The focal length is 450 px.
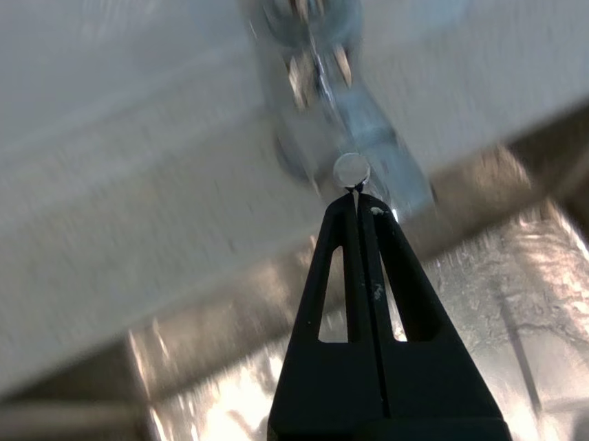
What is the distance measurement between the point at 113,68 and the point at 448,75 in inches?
7.98

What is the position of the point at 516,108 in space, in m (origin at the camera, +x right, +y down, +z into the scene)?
(0.136, -0.068, 0.263)

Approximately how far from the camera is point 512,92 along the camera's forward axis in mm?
269

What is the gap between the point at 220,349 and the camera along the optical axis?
36.1 centimetres

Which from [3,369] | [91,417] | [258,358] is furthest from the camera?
[258,358]

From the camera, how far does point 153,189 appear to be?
27.1 centimetres

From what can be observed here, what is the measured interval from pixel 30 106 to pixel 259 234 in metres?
0.151

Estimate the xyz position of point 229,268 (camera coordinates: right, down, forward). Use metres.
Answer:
(-0.034, 0.026, 0.241)

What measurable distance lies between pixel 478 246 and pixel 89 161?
35.4 centimetres

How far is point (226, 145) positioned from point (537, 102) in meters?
0.193

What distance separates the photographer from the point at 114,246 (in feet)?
0.852

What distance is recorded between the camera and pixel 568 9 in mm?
293

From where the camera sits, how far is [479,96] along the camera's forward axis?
270mm

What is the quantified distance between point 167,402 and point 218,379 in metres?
0.050

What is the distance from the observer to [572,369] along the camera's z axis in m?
0.393

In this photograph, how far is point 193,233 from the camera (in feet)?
0.838

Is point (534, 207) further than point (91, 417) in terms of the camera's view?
Yes

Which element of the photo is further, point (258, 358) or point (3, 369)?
point (258, 358)

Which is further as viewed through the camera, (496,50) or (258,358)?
(258,358)

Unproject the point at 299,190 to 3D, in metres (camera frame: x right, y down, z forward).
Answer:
(0.004, -0.017, 0.257)

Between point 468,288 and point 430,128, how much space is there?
0.728 feet

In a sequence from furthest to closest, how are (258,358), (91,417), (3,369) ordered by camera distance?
(258,358)
(91,417)
(3,369)

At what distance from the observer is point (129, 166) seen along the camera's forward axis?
0.913 feet
